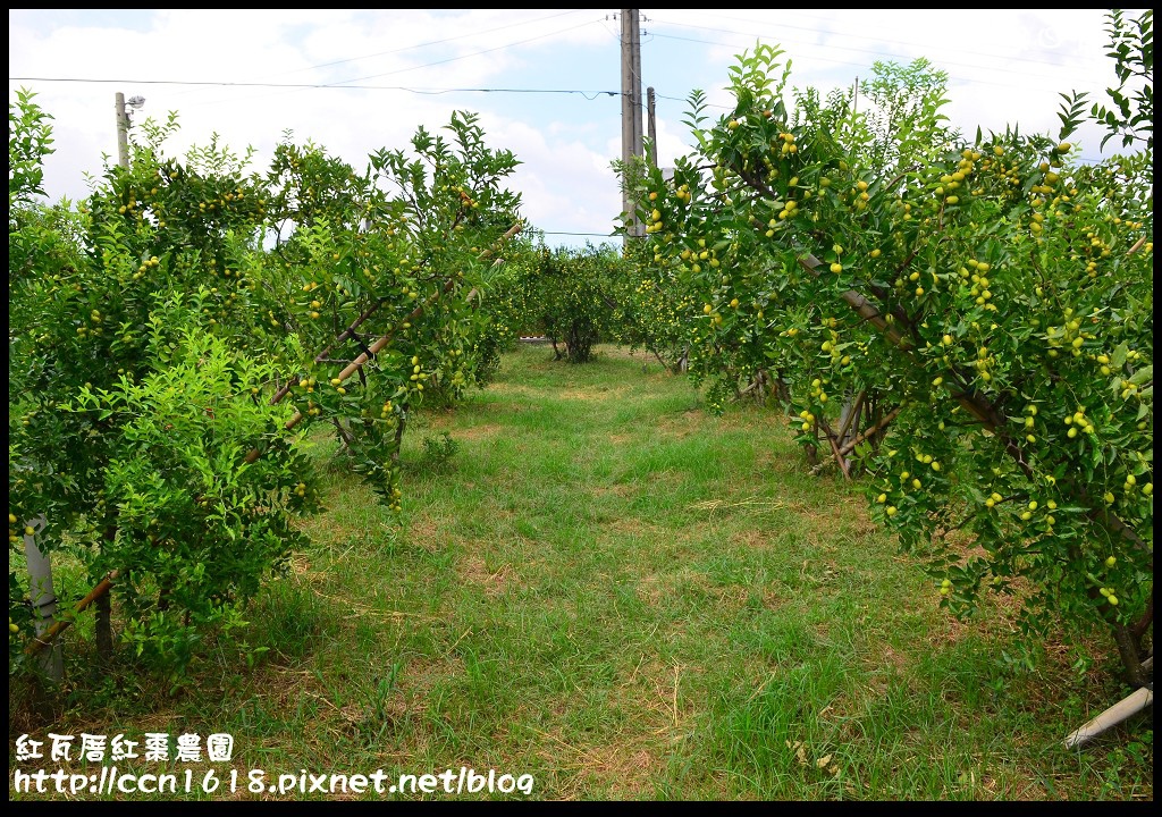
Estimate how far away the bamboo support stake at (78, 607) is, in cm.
248.2
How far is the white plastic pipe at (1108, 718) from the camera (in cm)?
221.5
